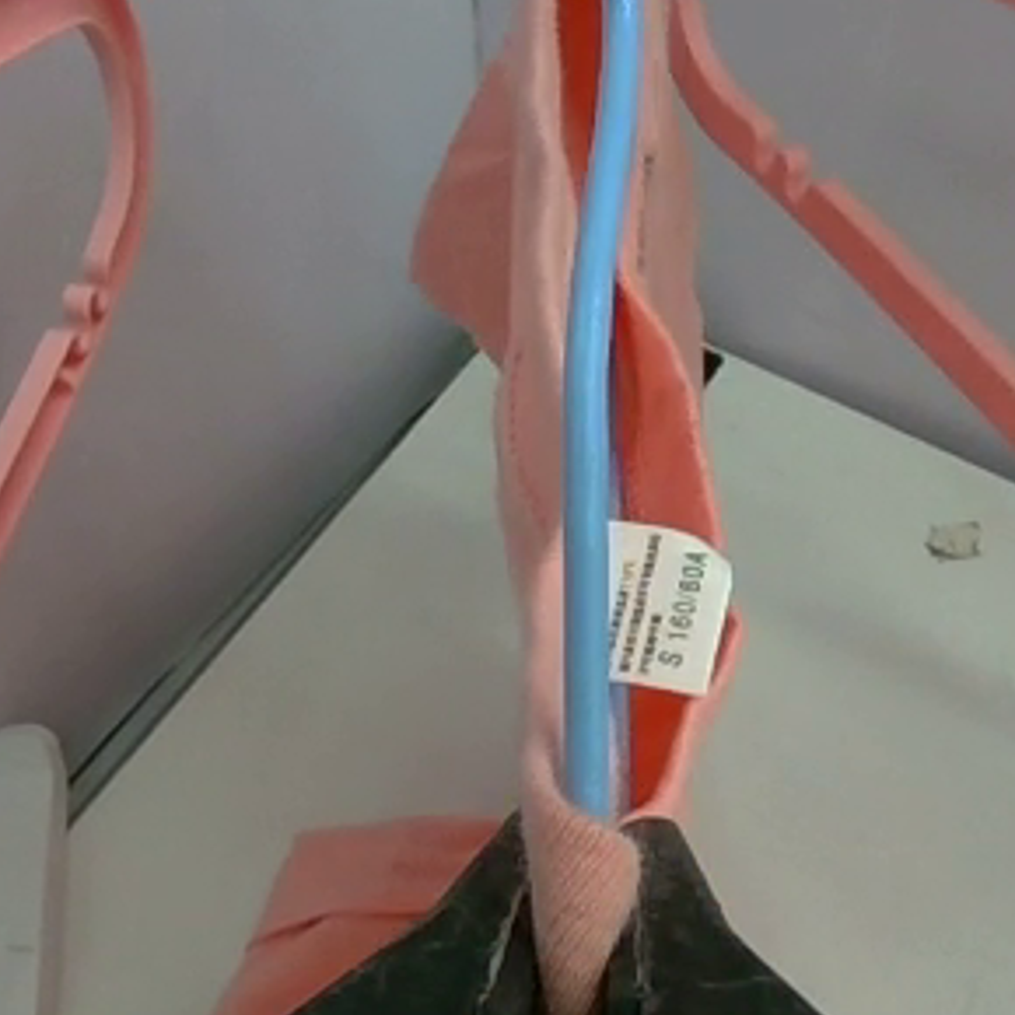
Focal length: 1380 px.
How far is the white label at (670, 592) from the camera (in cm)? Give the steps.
Actual span ≈ 1.8 cm
Edges: (670, 530), (670, 687)
Span in the image = 687 − 530 = 157 px
Depth = focal length × actual span ÷ span in the image = 1380 × 1.8 ÷ 157 = 15.8 cm
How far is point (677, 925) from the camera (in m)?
0.11
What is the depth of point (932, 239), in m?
0.63
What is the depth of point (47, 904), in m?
0.55
